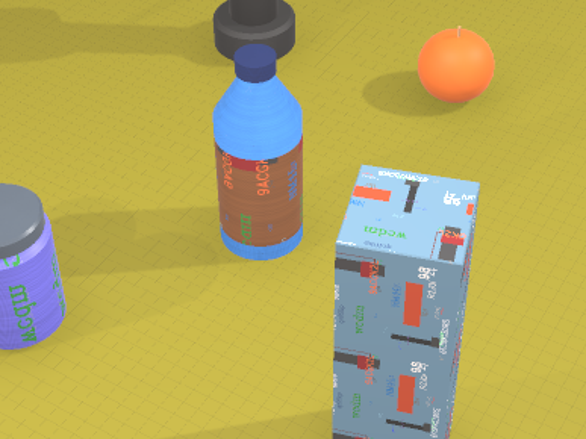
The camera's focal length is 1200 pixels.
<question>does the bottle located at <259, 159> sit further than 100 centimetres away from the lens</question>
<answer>No.</answer>
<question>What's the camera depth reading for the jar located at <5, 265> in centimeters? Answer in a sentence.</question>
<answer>As far as I can tell, the jar located at <5, 265> is 80.9 centimetres from the camera.</answer>
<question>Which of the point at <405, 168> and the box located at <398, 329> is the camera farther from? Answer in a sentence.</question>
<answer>Measured from the camera, the farther of the point at <405, 168> and the box located at <398, 329> is the point at <405, 168>.</answer>
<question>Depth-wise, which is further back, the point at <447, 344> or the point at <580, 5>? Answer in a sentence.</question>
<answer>Measured from the camera, the farther of the point at <447, 344> and the point at <580, 5> is the point at <580, 5>.</answer>
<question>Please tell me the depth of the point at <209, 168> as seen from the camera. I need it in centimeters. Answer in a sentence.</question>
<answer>Relative to the camera, the point at <209, 168> sits at a depth of 101.5 centimetres.</answer>
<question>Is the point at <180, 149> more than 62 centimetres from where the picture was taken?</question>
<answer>Yes.</answer>
